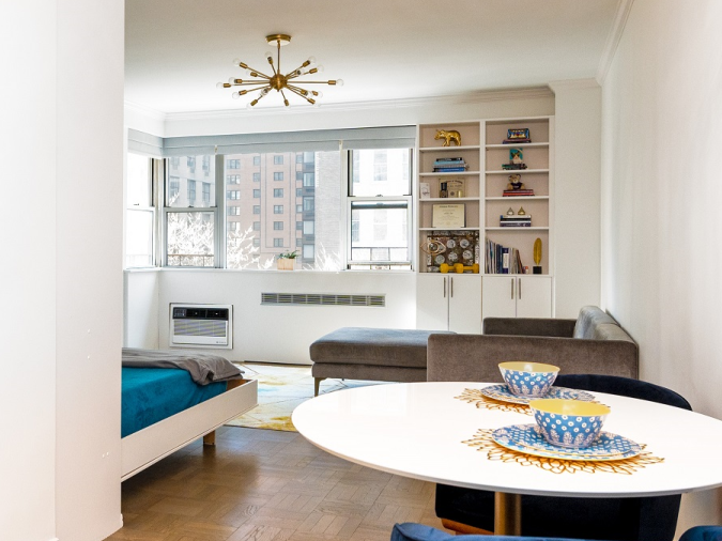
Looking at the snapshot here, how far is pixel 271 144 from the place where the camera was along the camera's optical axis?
8152 millimetres

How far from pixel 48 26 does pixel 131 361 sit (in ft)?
6.42

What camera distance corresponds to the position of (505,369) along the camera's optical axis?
7.00 feet

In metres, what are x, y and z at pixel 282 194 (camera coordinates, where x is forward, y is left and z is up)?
(8.18, 0.82, 0.78)

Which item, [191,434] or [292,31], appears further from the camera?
[292,31]

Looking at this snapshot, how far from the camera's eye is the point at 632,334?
14.6ft

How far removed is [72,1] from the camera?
2.91 metres

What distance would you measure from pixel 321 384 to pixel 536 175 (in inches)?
109

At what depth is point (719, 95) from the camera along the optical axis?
2.35 m

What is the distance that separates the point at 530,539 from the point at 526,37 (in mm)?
4859

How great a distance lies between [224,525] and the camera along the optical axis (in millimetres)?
3390

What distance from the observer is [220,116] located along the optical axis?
8134 mm

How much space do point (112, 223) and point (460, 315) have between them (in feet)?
15.4

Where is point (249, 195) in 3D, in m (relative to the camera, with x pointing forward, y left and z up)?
(8.26, 1.17, 0.78)

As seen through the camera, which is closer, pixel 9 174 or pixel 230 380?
pixel 9 174

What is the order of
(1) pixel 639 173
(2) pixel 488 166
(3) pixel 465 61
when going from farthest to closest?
(2) pixel 488 166, (3) pixel 465 61, (1) pixel 639 173

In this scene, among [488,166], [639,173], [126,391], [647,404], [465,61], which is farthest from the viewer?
[488,166]

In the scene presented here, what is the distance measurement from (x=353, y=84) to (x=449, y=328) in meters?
2.29

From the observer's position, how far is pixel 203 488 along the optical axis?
389cm

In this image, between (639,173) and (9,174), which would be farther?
(639,173)

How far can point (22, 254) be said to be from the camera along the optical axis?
259 centimetres

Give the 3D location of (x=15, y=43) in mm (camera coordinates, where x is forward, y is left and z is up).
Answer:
(2527, 1142, 751)

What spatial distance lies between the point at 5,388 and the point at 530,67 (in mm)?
5156
